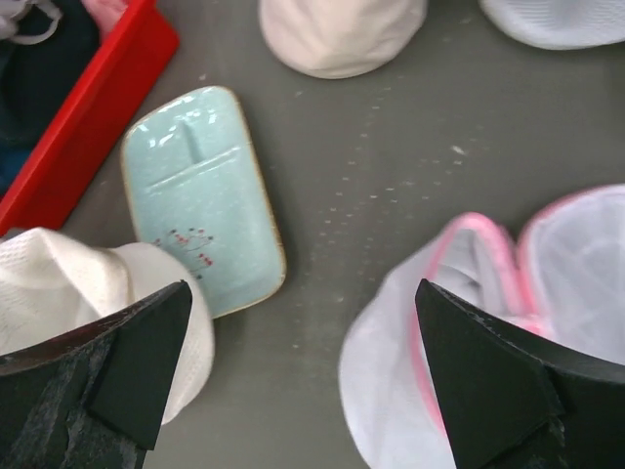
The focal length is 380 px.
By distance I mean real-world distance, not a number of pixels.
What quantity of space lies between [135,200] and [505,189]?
33.7cm

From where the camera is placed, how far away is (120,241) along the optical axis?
0.404 metres

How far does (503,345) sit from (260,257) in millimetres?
272

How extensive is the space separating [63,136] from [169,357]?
0.322 meters

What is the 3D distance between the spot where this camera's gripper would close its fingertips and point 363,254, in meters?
0.192

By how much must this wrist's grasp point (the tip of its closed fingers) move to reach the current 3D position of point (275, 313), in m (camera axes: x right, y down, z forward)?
(-0.029, 0.048, 0.199)

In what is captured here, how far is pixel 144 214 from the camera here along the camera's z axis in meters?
0.374

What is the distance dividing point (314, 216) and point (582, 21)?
24.8cm

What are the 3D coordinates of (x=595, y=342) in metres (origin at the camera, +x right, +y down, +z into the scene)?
(0.201, 0.074, 0.269)

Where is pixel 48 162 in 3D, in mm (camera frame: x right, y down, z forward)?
(-247, -70, 355)

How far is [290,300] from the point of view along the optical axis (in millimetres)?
346

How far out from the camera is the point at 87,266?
279 mm

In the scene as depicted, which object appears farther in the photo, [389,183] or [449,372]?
[389,183]

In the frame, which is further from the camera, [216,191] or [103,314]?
[216,191]

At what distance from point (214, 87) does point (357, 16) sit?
6.55 inches

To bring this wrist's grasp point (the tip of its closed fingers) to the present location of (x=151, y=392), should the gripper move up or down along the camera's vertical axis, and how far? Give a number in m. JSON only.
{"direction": "down", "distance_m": 0.026}

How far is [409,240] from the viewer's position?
0.326 m

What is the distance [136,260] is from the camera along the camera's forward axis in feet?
1.016

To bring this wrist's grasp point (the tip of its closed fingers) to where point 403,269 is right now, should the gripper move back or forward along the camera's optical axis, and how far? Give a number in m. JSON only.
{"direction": "forward", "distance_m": 0.113}

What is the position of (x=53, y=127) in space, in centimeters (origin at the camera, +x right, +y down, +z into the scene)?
(-23.8, -10.1, 34.8)

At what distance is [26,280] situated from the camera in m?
0.280

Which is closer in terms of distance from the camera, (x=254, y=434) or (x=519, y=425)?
(x=519, y=425)

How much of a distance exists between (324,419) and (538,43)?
13.70 inches

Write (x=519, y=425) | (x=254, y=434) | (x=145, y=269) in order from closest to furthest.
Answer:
(x=519, y=425) < (x=145, y=269) < (x=254, y=434)

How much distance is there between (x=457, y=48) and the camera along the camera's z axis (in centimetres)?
34.0

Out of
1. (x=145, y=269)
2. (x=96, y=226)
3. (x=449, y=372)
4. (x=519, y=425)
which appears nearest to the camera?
(x=519, y=425)

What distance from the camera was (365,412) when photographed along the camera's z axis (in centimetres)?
26.5
